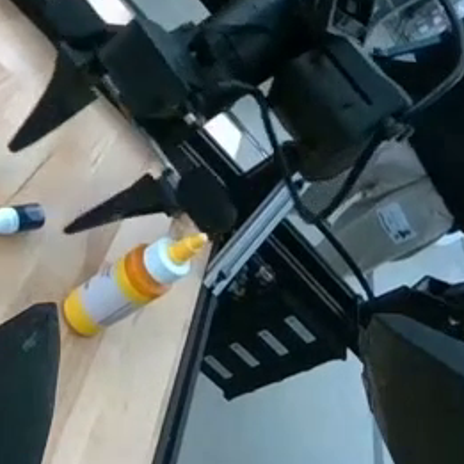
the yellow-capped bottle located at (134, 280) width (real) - 3.2 centimetres
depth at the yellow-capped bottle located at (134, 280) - 35.6 centimetres
